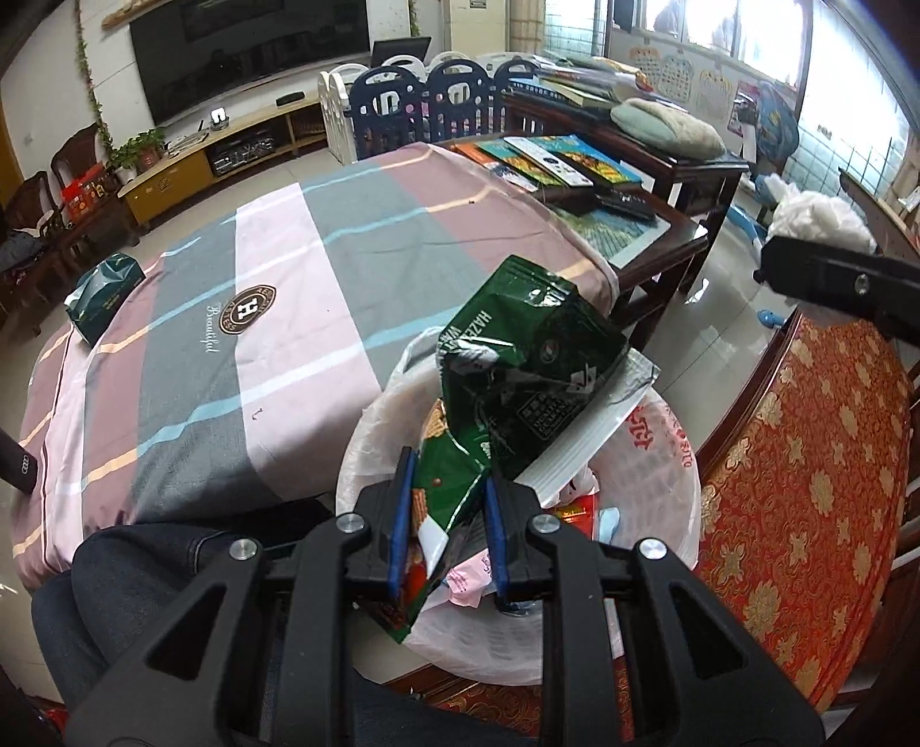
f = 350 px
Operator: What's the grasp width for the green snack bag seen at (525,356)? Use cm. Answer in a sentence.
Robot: To grasp the green snack bag seen at (525,356), the gripper must open about 5.9cm.
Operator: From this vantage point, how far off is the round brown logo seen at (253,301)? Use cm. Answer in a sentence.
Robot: The round brown logo seen at (253,301) has a depth from the camera of 37.0cm.
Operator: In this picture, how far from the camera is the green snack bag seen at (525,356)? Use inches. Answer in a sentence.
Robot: Measured from the camera, the green snack bag seen at (525,356) is 4.1in away.
